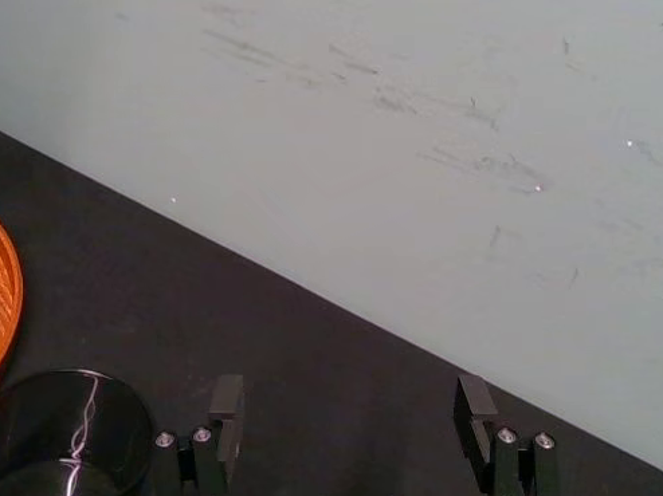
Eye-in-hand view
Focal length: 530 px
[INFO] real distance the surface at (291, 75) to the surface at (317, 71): 2.0 cm
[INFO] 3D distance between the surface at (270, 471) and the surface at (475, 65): 27.8 cm
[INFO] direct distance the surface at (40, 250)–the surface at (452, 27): 31.9 cm
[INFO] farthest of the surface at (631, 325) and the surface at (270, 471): The surface at (631, 325)
